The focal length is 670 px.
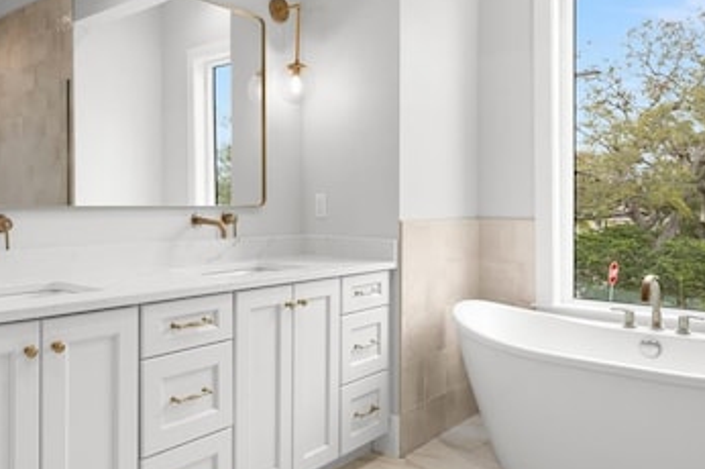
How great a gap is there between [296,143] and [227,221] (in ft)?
2.03

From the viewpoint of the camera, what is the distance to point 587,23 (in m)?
3.36

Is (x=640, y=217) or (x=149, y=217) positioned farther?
(x=640, y=217)

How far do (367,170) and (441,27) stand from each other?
0.79m

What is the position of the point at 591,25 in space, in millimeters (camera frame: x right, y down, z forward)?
(1133, -1009, 3355)

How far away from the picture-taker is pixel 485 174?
3523 millimetres

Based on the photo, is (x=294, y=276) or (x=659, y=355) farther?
(x=659, y=355)

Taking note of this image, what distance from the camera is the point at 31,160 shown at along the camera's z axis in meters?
2.14

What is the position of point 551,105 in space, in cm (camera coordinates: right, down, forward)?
(94, -63, 335)

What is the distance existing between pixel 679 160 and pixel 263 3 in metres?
1.99

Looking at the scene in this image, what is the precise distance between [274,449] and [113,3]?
5.64 feet

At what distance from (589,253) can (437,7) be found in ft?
4.55

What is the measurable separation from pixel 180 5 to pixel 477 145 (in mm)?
1679

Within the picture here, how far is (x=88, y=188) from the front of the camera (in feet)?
7.56

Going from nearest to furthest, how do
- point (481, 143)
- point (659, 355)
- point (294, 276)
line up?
1. point (294, 276)
2. point (659, 355)
3. point (481, 143)

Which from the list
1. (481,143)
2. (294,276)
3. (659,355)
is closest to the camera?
(294,276)

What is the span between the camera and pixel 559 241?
3.40 metres

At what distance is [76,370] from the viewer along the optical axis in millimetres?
1697

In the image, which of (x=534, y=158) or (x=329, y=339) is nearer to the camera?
(x=329, y=339)

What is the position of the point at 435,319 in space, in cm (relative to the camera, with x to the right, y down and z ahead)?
(37, 39, 319)

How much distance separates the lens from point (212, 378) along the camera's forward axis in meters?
2.11

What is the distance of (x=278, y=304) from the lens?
2348 mm

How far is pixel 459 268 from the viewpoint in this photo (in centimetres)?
338
